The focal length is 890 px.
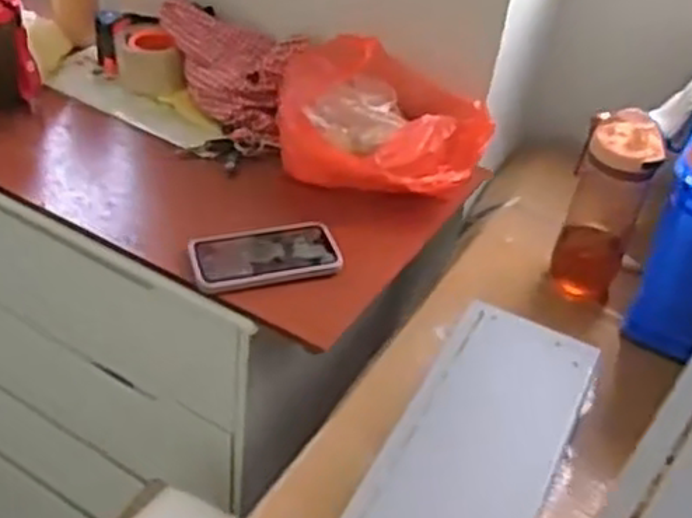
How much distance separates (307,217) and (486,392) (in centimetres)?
33.6

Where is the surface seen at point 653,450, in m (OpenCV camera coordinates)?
(0.152, 0.094, 0.448)

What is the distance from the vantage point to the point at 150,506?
101.0cm

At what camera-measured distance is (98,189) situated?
1.041 meters

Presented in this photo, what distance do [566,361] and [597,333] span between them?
207mm

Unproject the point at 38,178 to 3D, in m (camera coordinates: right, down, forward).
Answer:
(-0.409, -0.107, 1.169)

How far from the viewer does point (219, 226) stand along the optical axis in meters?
1.092

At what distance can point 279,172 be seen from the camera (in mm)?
1098

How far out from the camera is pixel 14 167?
3.863ft

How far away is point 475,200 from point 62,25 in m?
0.663

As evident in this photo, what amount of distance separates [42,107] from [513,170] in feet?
2.175

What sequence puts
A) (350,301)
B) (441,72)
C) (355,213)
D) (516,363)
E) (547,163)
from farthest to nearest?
(547,163)
(441,72)
(355,213)
(350,301)
(516,363)

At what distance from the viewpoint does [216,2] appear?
1285 mm

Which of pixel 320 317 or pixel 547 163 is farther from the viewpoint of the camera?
pixel 547 163

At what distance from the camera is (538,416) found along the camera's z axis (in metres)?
0.788

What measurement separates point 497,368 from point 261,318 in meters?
0.233

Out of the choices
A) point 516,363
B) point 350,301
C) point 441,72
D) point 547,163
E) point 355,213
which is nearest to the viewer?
point 516,363

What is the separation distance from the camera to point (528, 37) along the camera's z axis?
1240 millimetres

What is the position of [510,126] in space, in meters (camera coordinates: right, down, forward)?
(0.240, -0.193, 1.296)

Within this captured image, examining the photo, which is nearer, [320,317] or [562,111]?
[320,317]

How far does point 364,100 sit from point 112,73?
40.3 cm

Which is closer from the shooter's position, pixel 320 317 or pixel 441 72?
pixel 320 317

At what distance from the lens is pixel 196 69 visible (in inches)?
46.67
